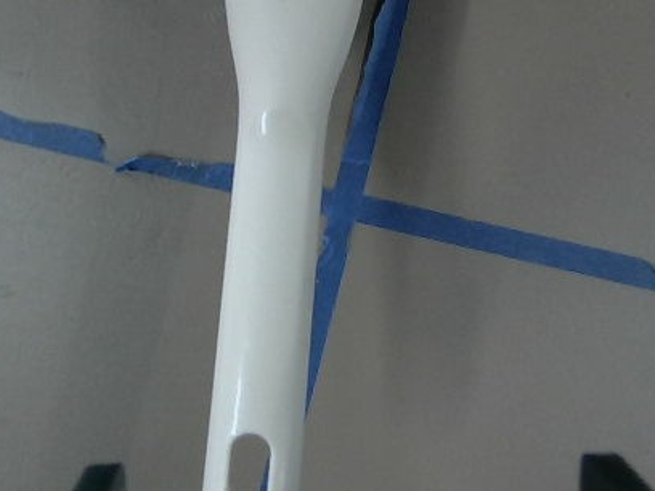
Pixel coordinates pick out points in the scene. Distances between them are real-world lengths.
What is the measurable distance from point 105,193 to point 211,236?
39mm

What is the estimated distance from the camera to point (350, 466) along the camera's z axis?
27.8 cm

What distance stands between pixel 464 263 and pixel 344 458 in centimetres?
8.5

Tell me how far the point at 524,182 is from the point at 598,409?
8.8 centimetres

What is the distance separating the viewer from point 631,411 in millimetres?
271

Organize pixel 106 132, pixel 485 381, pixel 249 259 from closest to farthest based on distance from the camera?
1. pixel 249 259
2. pixel 106 132
3. pixel 485 381

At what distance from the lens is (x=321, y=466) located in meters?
0.278

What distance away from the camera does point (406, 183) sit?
0.813 ft

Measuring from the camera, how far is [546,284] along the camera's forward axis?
0.847 feet

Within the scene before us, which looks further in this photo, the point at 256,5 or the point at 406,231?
the point at 406,231

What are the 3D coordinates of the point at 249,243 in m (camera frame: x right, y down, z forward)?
(-0.018, -0.001, 0.175)

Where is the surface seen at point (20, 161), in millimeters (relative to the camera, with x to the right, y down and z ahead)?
(-104, -28, 246)

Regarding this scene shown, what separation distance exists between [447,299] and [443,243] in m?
0.020

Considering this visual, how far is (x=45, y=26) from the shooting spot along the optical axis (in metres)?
0.234

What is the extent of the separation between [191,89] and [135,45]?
0.023 m

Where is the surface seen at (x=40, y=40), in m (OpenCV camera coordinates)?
(-0.093, -0.066, 0.235)

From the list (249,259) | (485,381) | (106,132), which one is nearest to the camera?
(249,259)

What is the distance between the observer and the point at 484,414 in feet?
0.891

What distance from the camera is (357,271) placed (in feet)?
0.842

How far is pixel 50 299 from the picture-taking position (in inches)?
10.24

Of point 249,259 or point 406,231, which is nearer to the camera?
point 249,259

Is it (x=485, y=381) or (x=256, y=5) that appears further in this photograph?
(x=485, y=381)

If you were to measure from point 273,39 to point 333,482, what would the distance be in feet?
0.565
